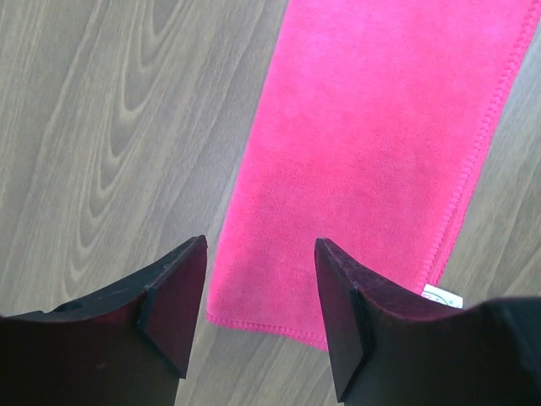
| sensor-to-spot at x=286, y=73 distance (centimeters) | 21.6 |
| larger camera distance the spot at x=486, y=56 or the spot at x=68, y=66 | spot at x=68, y=66 |
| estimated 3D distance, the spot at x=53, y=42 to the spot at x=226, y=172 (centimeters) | 16.6 |
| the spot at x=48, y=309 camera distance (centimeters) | 27.2 |
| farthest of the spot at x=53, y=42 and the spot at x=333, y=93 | spot at x=53, y=42 |
